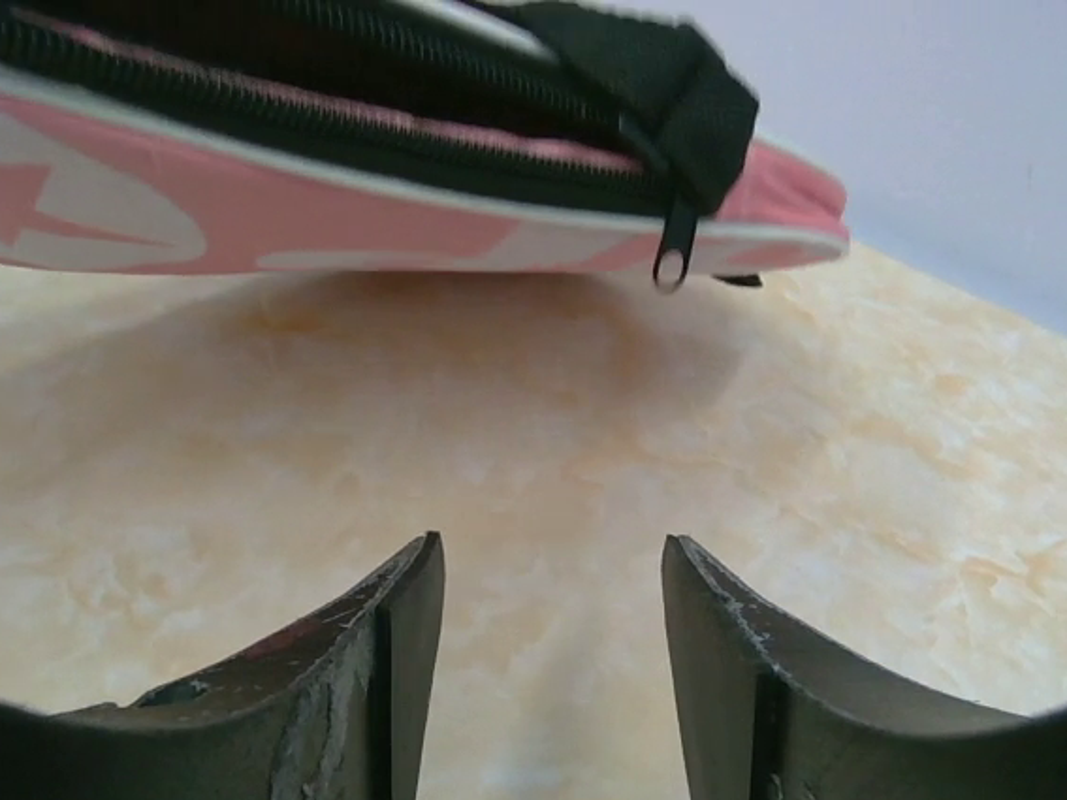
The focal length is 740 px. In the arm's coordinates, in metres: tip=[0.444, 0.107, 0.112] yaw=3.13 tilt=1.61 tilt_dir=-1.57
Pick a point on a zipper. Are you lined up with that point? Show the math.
Zipper: pixel (313, 130)
Where the gripper would land if it went straight down: (518, 739)
Error right in the picture ~ -0.062 m
Error up in the picture ~ 0.082 m
Picture right, in the arm's axes = (cos(yaw), sin(yaw)) = (cos(3.13), sin(3.13)) = (-1.000, 0.012)
Picture up, in the arm's axes = (-sin(yaw), cos(yaw)) = (-0.012, -1.000)
Move = error right * picture right + error up * picture up = -0.062 * (-1.000, 0.012) + 0.082 * (-0.012, -1.000) = (0.061, -0.083) m
Goal = tip + move = (0.444, 0.107) + (0.061, -0.083) = (0.505, 0.024) m
Distance to move = sqrt(0.061**2 + (-0.083)**2) = 0.103 m
Lined up (within 0.02 m)? 0.103 >= 0.02, so no
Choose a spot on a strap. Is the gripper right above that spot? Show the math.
Strap: pixel (655, 66)
Where the gripper would land if it went straight down: (518, 739)
Error right in the picture ~ 0.019 m
Error up in the picture ~ 0.119 m
Picture right, in the arm's axes = (cos(yaw), sin(yaw)) = (cos(3.13), sin(3.13)) = (-1.000, 0.012)
Picture up, in the arm's axes = (-sin(yaw), cos(yaw)) = (-0.012, -1.000)
Move = error right * picture right + error up * picture up = 0.019 * (-1.000, 0.012) + 0.119 * (-0.012, -1.000) = (-0.020, -0.119) m
Goal = tip + move = (0.444, 0.107) + (-0.020, -0.119) = (0.424, -0.012) m
Distance to move = sqrt((-0.020)**2 + (-0.119)**2) = 0.121 m
Lined up (within 0.02 m)? 0.121 >= 0.02, so no
